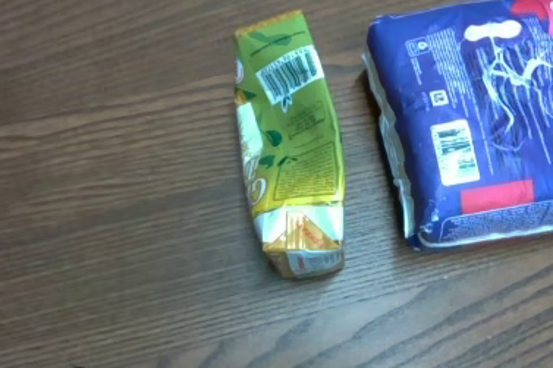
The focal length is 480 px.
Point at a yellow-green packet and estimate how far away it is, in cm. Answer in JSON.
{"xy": [288, 125], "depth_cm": 25.0}
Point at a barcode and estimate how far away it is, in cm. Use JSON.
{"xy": [295, 71], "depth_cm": 24.3}
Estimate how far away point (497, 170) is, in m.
0.236
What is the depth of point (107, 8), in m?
0.319
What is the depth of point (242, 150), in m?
0.268
